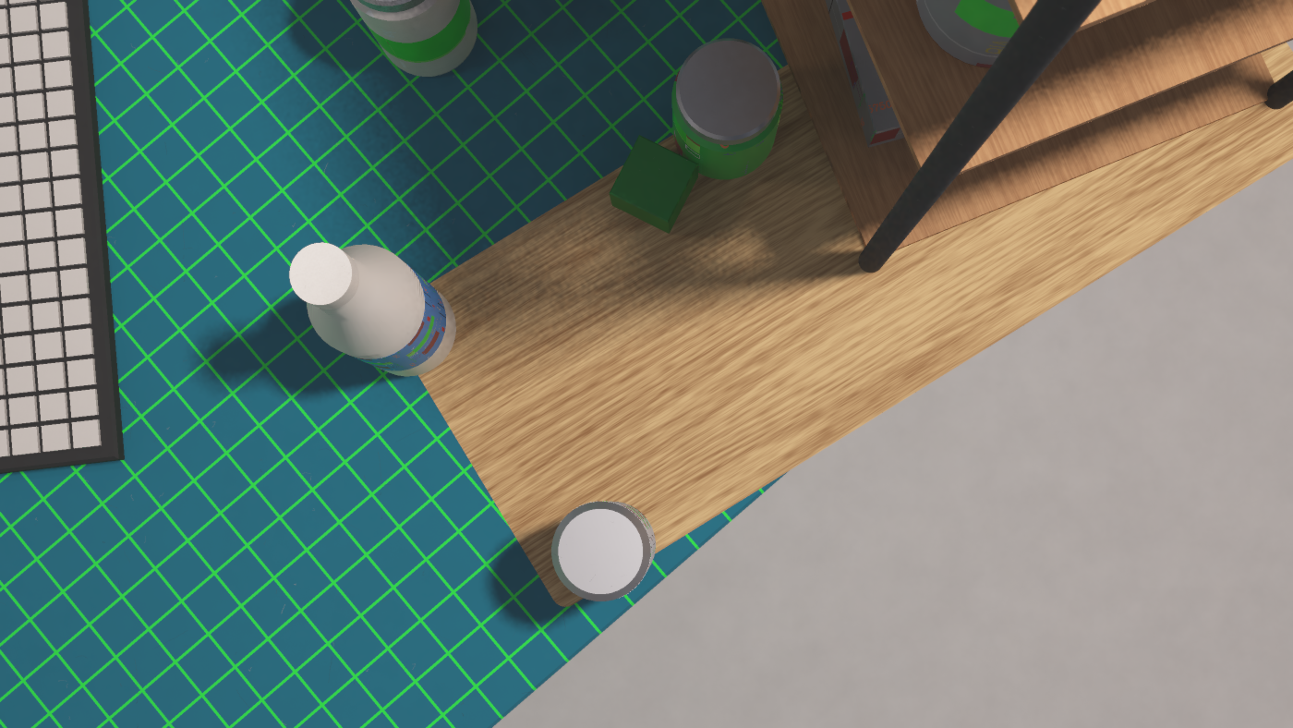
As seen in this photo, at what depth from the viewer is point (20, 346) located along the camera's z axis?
3.106 feet

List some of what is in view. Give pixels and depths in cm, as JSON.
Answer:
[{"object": "can", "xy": [603, 550], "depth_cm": 80.9}, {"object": "cube", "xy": [654, 184], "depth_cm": 92.2}]

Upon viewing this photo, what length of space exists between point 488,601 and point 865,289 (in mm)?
304

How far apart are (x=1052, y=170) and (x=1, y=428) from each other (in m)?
0.671

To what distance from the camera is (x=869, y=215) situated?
0.950m

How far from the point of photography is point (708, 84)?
86.4 centimetres

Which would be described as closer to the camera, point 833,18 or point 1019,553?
point 833,18

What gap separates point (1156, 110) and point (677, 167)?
0.303m

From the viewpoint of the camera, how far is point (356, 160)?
0.969 m

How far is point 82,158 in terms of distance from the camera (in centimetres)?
96.0

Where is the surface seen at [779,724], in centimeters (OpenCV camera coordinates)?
(16.0, 43.6, 184.7)

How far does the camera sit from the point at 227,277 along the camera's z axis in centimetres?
96.5

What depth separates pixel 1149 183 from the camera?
954 mm

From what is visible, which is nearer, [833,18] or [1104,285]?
[833,18]

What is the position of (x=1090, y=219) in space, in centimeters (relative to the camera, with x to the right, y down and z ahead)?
(27.7, -9.0, 95.3)

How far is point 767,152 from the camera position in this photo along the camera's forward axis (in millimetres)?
943

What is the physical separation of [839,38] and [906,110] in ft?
0.762
